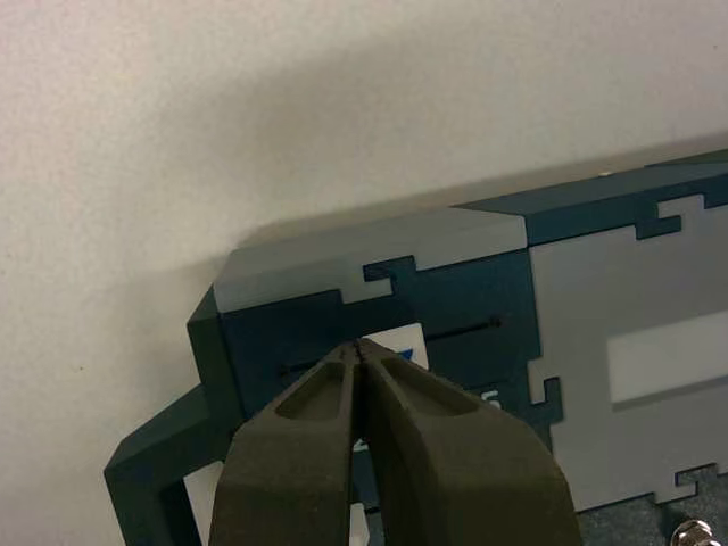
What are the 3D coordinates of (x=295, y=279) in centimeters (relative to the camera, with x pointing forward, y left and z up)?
(14.8, 2.1, -0.2)

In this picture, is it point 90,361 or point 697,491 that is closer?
point 697,491

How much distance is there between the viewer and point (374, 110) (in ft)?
0.750

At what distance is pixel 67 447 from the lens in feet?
0.742

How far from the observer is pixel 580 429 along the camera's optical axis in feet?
0.576

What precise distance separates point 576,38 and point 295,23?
133mm

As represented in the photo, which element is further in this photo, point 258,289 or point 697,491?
point 697,491

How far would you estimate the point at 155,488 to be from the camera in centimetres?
15.0

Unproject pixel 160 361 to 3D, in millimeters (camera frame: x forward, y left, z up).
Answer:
(228, 97, -42)

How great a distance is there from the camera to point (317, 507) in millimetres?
69

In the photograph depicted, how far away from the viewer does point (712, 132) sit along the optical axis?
26.1cm

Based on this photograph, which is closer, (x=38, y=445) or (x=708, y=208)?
(x=708, y=208)

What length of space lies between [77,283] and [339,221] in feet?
0.408

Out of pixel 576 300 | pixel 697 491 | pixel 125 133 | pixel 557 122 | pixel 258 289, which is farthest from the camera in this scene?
pixel 557 122

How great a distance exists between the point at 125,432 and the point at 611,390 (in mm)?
212

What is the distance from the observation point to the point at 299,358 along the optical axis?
0.152m

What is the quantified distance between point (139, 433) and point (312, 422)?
0.347 feet

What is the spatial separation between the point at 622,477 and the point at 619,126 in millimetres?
164

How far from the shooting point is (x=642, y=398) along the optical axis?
0.178 meters

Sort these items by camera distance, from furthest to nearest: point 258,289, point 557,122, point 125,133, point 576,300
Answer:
1. point 557,122
2. point 125,133
3. point 576,300
4. point 258,289

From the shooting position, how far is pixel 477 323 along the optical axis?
161 millimetres

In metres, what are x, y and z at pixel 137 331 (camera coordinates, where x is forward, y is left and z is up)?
(0.224, 0.107, -0.028)

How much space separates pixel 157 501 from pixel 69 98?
0.170 m
